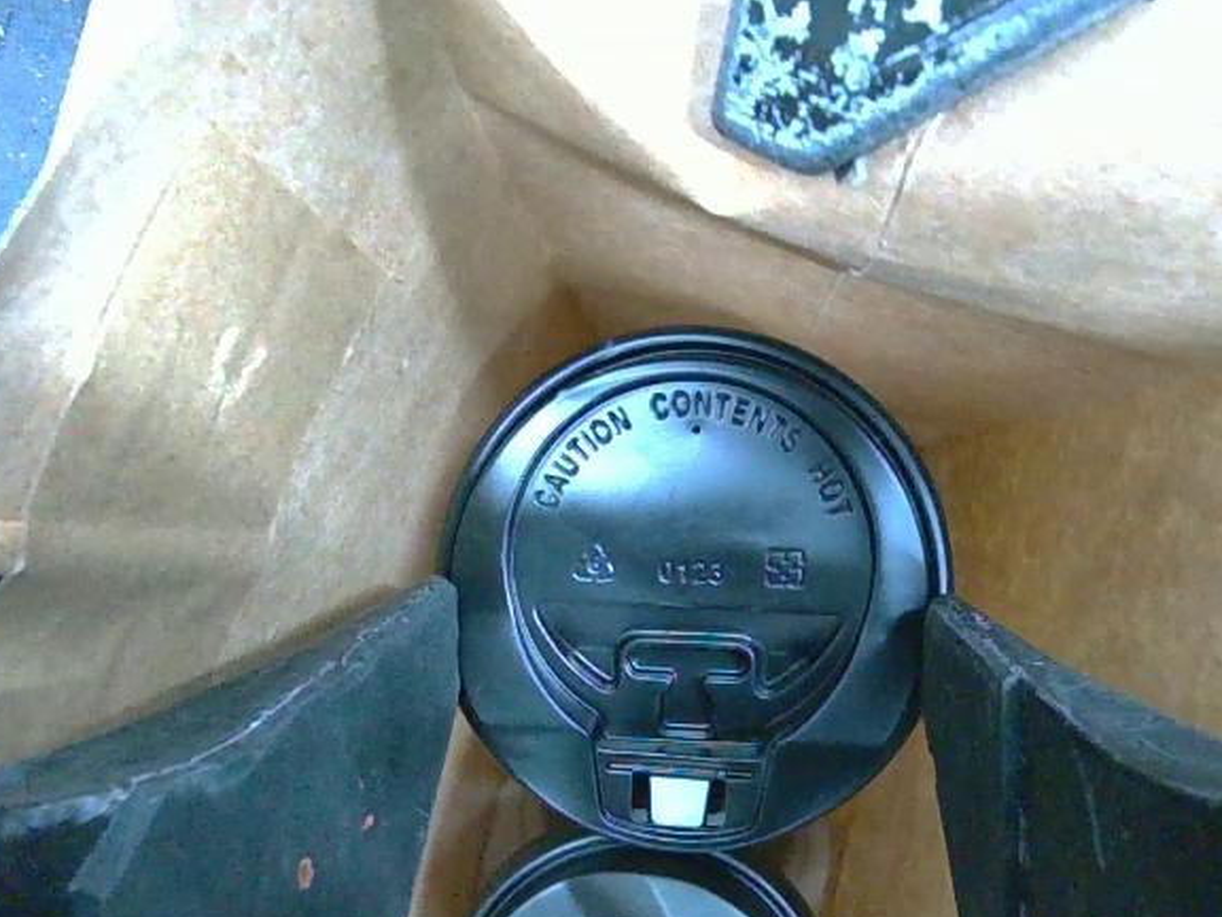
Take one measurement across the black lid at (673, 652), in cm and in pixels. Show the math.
True span ~ 8.1 cm
Endpoints: (626, 839), (754, 335)
Span in the image = sqrt((754 - 626)**2 + (839 - 335)**2) = 520 px
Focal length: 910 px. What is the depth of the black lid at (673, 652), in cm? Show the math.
Distance from the camera = focal length * true span / span in the image = 910 * 8.1 / 520 = 14.2 cm
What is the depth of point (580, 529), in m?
0.144
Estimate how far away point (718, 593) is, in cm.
14.3
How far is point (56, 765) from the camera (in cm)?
7.8
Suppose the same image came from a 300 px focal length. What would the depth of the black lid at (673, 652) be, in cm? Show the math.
Distance from the camera = focal length * true span / span in the image = 300 * 8.1 / 520 = 4.7 cm
